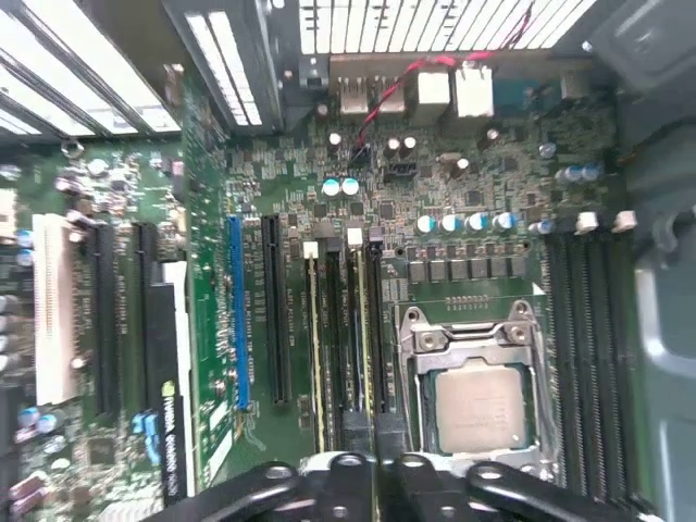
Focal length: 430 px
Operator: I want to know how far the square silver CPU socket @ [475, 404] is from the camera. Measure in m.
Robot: About 0.210 m.
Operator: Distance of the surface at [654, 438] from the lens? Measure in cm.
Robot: About 21.7 cm.
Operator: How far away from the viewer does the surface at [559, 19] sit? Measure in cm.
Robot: About 16.9 cm.
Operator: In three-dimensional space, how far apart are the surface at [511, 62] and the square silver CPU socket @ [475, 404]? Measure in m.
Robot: About 0.163 m.
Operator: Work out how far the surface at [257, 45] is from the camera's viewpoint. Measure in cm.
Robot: About 14.1 cm.
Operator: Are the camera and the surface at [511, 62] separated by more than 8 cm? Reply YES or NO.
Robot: YES.
